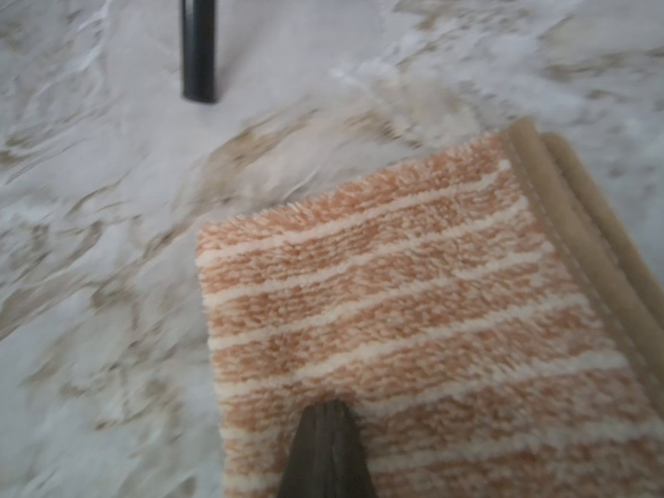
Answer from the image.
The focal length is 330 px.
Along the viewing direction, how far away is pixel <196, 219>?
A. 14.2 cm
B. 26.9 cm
A.
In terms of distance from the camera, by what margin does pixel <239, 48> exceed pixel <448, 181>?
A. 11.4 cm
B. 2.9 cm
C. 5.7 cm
C.
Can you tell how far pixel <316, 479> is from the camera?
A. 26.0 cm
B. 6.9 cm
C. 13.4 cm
B.
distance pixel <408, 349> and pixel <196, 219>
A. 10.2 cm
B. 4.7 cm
A.
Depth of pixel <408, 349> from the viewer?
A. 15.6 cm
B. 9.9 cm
B.
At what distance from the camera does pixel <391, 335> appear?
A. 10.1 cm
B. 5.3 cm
A.
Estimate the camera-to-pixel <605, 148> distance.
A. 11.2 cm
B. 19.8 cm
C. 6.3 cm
A.
